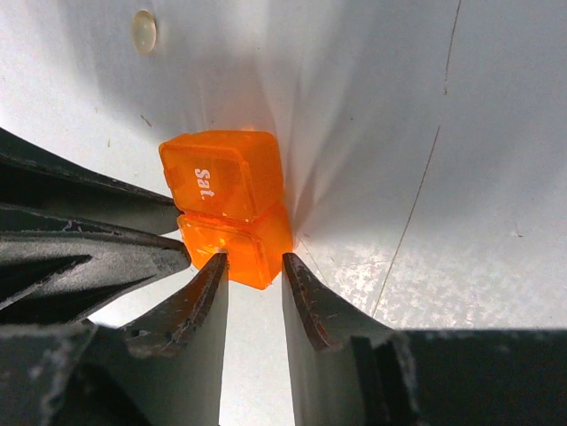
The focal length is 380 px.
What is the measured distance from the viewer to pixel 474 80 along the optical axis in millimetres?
97

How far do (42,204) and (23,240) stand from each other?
0.028 m

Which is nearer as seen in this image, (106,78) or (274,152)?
(274,152)

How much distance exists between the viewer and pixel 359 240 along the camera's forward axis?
0.139 m

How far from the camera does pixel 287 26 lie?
0.114 m

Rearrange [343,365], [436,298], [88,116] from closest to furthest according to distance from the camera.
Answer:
1. [343,365]
2. [436,298]
3. [88,116]

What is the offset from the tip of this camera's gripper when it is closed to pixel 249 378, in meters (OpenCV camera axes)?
(-0.010, 0.084, 0.084)

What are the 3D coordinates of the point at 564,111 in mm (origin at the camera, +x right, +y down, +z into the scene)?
(64, -23, 91)

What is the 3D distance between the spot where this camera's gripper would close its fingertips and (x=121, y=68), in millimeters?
100

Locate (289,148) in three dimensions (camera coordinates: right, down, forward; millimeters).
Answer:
(2, -23, 135)

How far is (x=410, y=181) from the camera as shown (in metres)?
0.118

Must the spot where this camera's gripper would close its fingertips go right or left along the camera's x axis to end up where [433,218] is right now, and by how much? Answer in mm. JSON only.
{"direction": "right", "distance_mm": 57}

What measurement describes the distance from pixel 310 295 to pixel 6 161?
109 mm

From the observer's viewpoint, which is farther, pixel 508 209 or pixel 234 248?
pixel 234 248

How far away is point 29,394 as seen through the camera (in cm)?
3.0

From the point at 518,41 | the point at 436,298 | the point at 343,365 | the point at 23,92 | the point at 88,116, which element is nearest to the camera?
the point at 343,365

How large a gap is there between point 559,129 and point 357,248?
0.069m

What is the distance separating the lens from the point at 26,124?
22.9 centimetres

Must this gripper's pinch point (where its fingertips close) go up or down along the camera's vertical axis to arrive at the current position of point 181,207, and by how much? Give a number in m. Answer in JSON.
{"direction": "up", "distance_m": 0.020}

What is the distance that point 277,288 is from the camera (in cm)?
17.7

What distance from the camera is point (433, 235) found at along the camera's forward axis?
12.3cm

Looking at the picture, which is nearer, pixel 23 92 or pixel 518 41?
pixel 518 41

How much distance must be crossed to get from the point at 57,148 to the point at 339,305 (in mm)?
209

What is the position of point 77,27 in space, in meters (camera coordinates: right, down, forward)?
(-0.091, -0.082, 0.162)

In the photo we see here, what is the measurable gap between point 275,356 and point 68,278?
118 mm

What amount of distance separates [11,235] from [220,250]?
6.6 centimetres

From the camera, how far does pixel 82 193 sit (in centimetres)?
13.6
